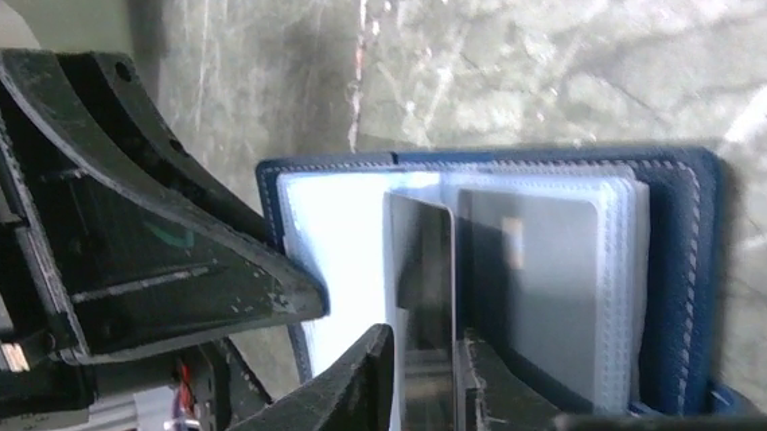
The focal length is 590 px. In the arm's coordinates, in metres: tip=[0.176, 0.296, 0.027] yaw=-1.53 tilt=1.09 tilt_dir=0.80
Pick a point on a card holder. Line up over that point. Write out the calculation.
Card holder: at (681, 171)
Spot straight below the gripper: (430, 338)
Gap right in the image ≈ 0.059 m
Gap up in the image ≈ 0.043 m
Image right, in the arm's axes = (cos(yaw), sin(yaw)) = (cos(-1.53), sin(-1.53)) = (0.041, -0.999)
Image up, in the arm's axes = (-sin(yaw), cos(yaw)) = (0.999, 0.041)
Move = gap right · image right + gap up · image up = 0.059 · (0.041, -0.999) + 0.043 · (0.999, 0.041) = (0.045, -0.057) m
Target = tip + move = (0.176, 0.296) + (0.045, -0.057) = (0.221, 0.239) m
Length of the move = √(0.045² + (-0.057)²) = 0.073 m
Already lined up (within 0.02 m)? 0.073 ≥ 0.02, so no
